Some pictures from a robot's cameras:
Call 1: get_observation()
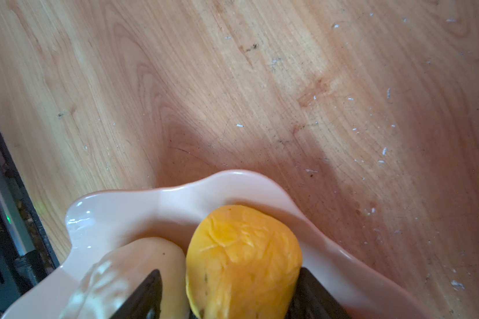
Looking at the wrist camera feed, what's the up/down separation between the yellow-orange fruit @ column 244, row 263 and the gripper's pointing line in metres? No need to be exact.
up: 0.02 m

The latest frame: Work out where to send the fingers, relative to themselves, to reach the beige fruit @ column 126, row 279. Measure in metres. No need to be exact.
left: 0.05 m, down: 0.00 m and forward: 0.00 m

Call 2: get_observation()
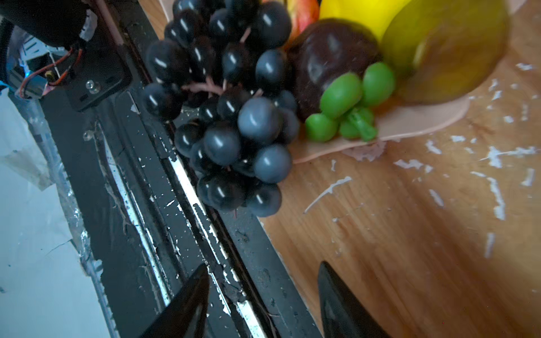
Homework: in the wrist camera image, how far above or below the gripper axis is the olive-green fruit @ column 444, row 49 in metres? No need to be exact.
up: 0.09 m

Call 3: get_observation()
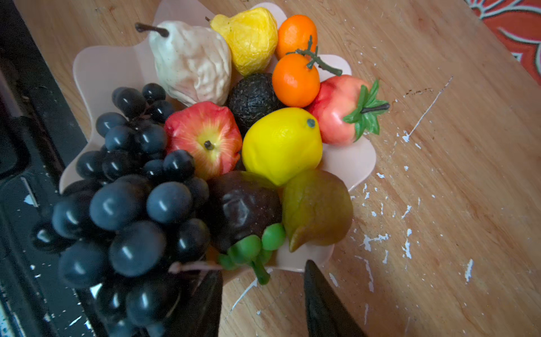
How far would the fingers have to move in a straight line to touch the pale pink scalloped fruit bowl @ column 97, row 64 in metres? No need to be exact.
roughly 0.19 m

